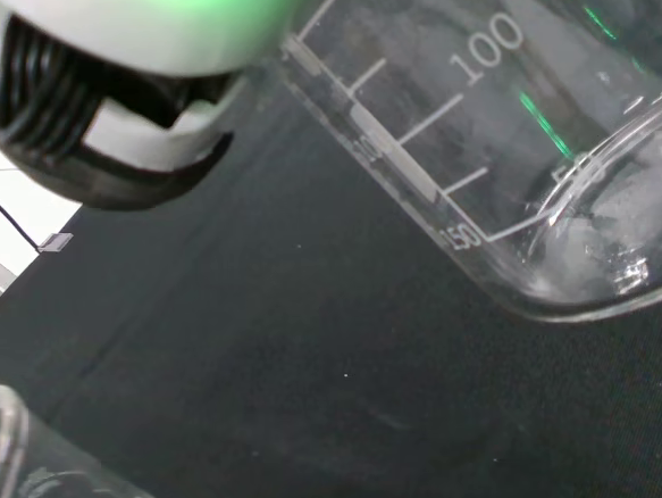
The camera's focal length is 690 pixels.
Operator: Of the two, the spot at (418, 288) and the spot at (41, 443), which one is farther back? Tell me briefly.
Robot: Farther: the spot at (418, 288)
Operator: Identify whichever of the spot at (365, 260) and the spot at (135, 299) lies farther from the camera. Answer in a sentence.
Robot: The spot at (135, 299) is more distant.
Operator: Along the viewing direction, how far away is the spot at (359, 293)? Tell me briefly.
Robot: Depth: 27 cm.
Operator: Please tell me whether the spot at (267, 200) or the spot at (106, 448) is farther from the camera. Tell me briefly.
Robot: Looks like the spot at (267, 200).
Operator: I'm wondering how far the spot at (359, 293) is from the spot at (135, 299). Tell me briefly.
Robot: roughly 18 cm
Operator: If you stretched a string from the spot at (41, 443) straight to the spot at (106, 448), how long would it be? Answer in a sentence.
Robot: That's roughly 18 cm.
